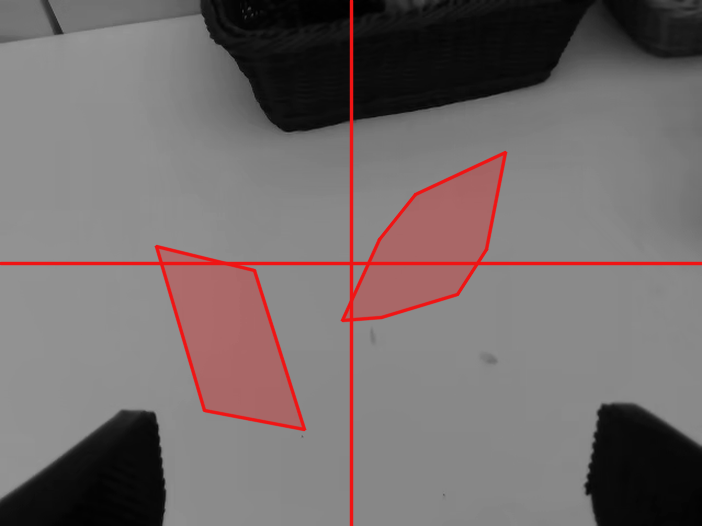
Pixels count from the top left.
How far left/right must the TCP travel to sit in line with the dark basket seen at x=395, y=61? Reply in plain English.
The side-to-side move that centers the gripper on the dark basket seen at x=395, y=61 is 0.038 m right.

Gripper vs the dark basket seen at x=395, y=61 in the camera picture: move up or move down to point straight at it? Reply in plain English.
For the jaws to point directly at the dark basket seen at x=395, y=61, the camera frame direction is up.

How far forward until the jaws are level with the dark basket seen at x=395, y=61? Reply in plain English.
The remaining forward travel before the fingers are even with the dark basket seen at x=395, y=61 is 0.393 m.

